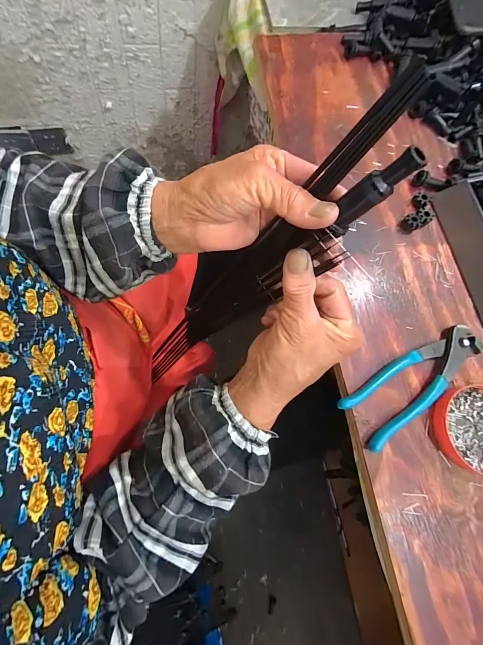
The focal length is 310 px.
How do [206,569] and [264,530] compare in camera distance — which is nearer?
[206,569]

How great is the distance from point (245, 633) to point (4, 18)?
5.005ft

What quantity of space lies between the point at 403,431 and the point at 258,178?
27.2 cm

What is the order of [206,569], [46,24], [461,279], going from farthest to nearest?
[206,569] > [46,24] > [461,279]

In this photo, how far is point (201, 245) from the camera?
0.782 ft

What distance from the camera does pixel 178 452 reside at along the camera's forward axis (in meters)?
0.25

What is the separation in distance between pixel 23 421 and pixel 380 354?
12.57 inches

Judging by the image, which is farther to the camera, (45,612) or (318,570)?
(318,570)

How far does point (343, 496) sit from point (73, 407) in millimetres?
966

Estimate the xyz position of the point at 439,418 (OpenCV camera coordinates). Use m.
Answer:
(0.187, 0.090, 0.329)

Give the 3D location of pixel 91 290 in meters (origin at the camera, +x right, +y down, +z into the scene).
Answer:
(-0.135, -0.030, 0.263)

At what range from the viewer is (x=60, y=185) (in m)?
0.23

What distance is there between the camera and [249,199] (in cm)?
20.4

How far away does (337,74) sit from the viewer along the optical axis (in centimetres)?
43.2

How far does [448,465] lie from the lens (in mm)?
322

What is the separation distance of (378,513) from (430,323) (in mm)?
196

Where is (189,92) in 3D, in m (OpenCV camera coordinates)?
(-0.134, -0.568, 0.729)

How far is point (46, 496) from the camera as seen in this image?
19.4cm

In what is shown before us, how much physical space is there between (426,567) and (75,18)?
37.25 inches

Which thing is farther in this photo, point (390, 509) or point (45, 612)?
point (390, 509)

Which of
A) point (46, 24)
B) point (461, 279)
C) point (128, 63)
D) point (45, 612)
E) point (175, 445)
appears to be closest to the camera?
point (45, 612)

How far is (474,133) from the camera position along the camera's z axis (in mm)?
422

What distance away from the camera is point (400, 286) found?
1.190ft
